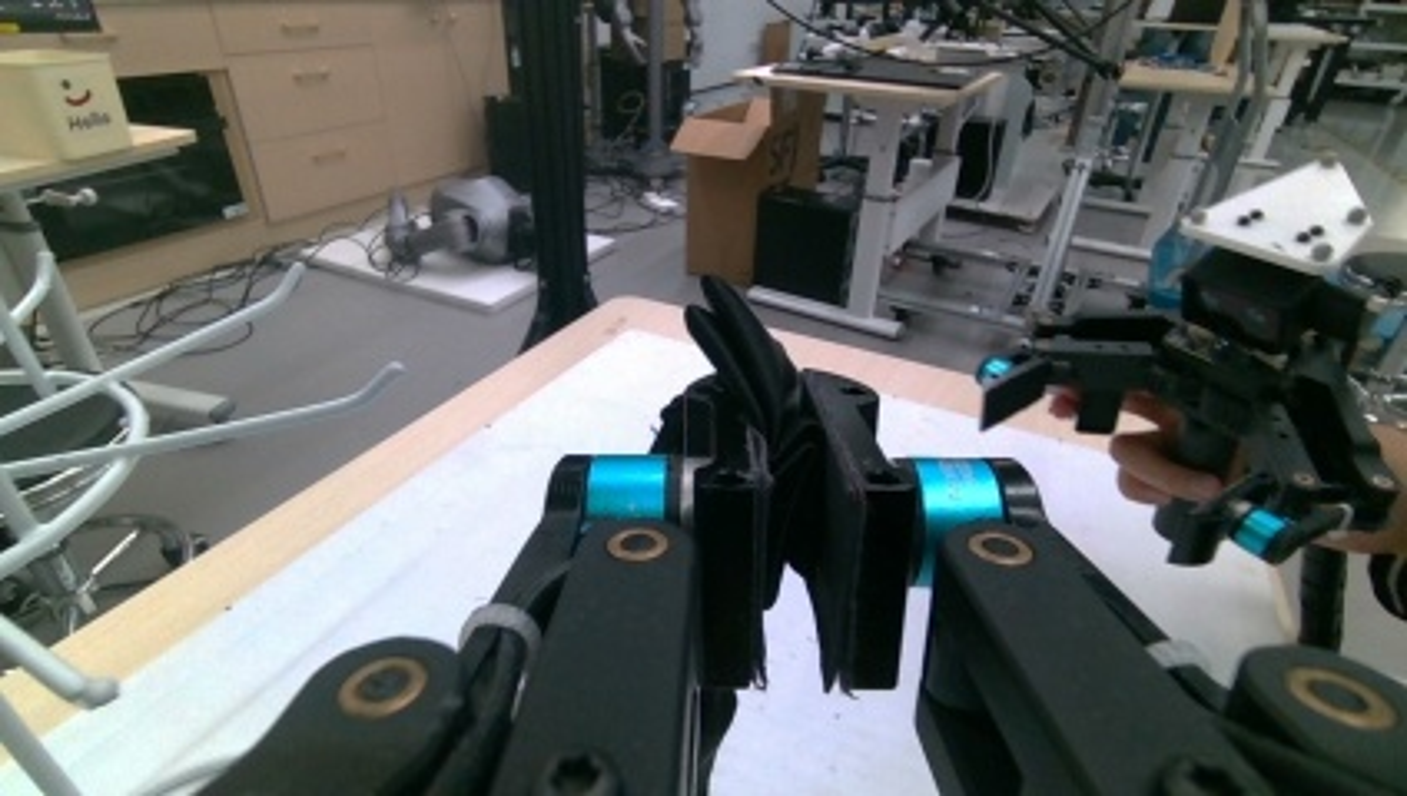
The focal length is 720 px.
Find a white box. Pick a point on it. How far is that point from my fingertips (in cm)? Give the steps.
Where the fingertips would meet: at (765, 444), depth ≈ 11.4 cm
White box: at (64, 114), depth ≈ 113.5 cm
Forward = object depth - fingertip depth = 113.5 - 11.4 = 102.1 cm
Right of the fingertips ≈ -102.3 cm
Down from the fingertips ≈ -45.6 cm
Straight-line distance = √(forward² + right² + down²) = √(102.1² + (-102.3)² + (-45.6)²) = 151.6 cm
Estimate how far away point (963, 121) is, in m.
3.03
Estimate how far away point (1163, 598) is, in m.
0.41
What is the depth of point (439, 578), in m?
0.40
